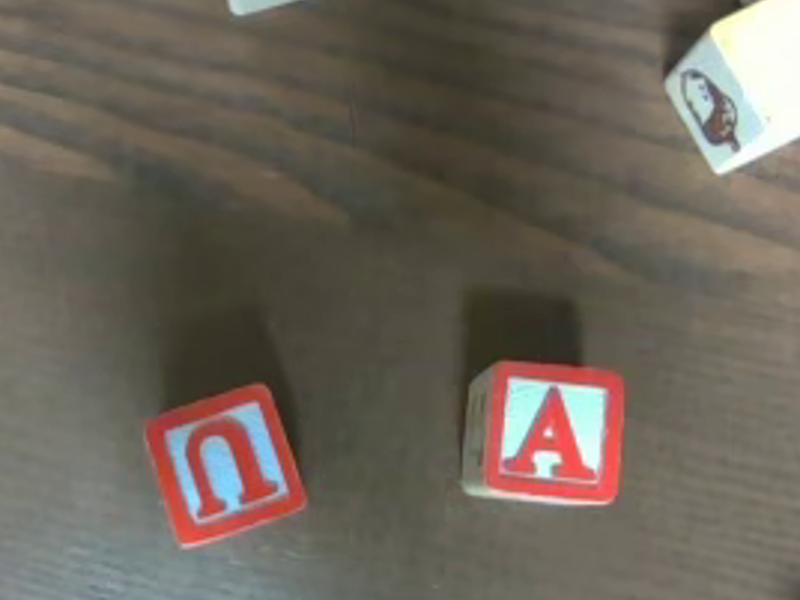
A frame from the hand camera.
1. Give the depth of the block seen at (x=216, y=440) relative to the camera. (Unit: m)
~0.218 meters
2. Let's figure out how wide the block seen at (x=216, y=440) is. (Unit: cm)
~3.1 centimeters
